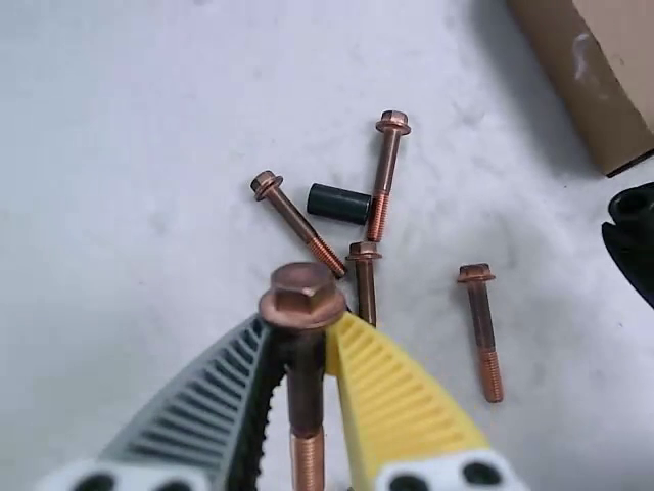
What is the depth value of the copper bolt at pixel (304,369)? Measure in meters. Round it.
Approximately 0.12 meters.

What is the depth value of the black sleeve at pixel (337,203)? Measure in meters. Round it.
Approximately 0.26 meters.

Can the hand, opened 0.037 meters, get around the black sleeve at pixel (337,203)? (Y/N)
Y

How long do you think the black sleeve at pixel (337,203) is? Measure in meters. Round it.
around 0.04 meters

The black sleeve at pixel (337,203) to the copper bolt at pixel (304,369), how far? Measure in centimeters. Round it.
roughly 15 centimeters

